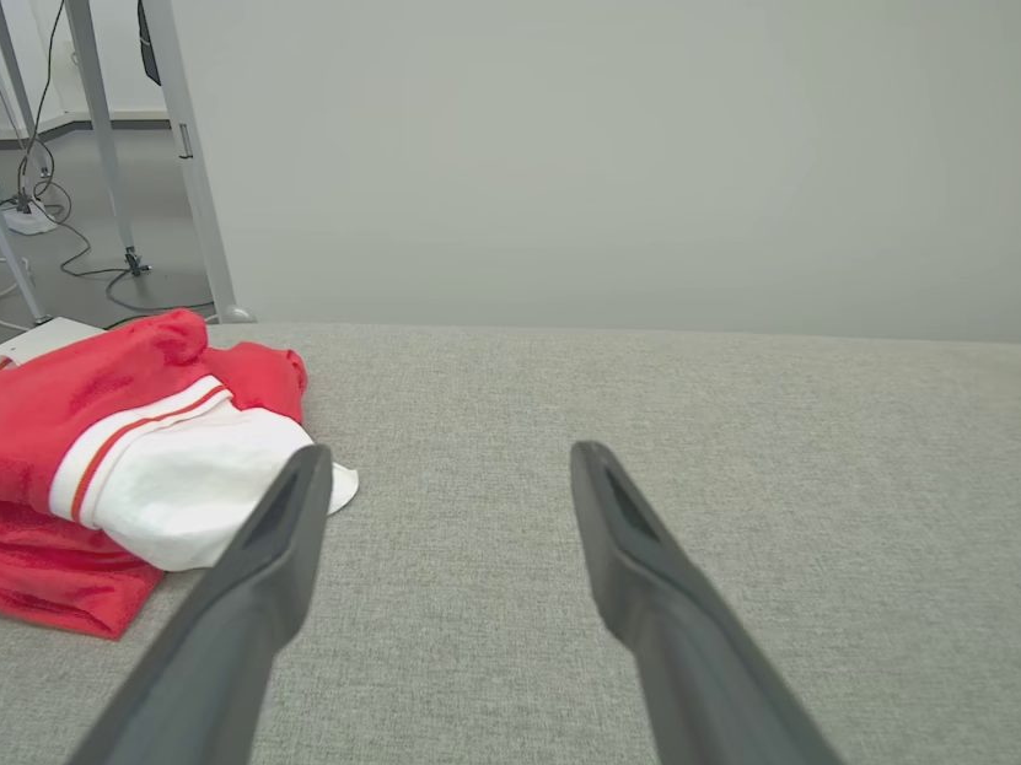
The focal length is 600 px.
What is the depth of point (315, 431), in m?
0.32
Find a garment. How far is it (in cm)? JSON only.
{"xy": [125, 440], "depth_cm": 22.3}
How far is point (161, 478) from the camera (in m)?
0.23
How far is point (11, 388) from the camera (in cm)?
23.8
